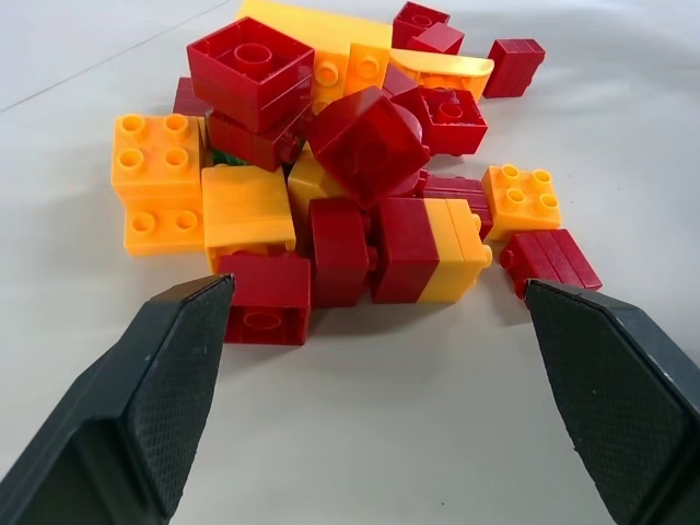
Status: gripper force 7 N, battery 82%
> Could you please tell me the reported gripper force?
It's 7 N.
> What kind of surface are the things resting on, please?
They are resting on a smooth, pale, whitish surface.
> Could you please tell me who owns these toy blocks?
Sorry, the photo doesn't show who owns them.
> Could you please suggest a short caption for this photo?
Gripper facing a pile of toy bricks
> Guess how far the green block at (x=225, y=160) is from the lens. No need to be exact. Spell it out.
Seventeen centimetres
